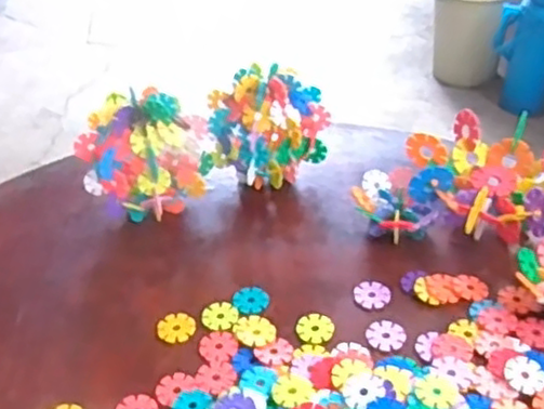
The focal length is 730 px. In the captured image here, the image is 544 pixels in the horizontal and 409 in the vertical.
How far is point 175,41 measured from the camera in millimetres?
2021

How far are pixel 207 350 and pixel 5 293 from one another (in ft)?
0.651

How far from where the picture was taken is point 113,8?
2215 millimetres

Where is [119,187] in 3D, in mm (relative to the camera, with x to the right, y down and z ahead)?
(-142, -15, 677)

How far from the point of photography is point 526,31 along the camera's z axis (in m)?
1.636

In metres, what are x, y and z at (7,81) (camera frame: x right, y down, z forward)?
(-0.706, -0.327, 1.949)

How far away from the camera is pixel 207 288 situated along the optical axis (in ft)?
2.150

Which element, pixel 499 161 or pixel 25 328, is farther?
pixel 499 161

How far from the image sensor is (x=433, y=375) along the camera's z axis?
55.6 cm

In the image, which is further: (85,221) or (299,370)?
(85,221)

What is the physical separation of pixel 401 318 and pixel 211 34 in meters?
1.583

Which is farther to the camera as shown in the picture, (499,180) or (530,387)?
(499,180)

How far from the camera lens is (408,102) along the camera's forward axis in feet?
5.733

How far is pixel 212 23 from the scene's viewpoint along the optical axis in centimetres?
212.3

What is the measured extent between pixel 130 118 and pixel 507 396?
0.400 meters

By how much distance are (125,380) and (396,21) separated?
1825mm

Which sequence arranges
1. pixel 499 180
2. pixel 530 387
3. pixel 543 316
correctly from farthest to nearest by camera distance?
pixel 499 180 → pixel 543 316 → pixel 530 387

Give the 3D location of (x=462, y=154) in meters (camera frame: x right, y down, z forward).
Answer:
(0.188, -0.049, 0.715)

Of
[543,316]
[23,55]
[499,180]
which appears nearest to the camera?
[543,316]

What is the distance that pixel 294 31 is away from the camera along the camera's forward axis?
2.131 meters

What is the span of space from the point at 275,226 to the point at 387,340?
0.185 m

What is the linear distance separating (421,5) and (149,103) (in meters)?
1.722

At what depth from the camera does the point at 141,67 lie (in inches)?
77.01
